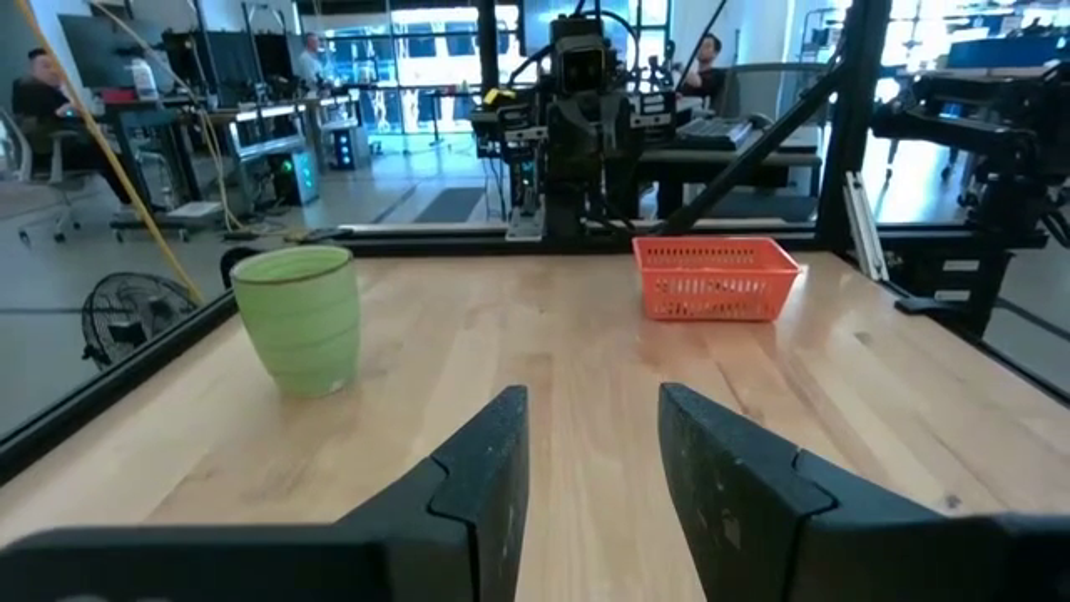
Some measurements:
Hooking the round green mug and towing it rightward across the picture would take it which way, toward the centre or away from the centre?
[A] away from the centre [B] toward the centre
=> [B]
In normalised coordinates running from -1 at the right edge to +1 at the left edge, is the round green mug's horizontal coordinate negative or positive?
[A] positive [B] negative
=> [A]
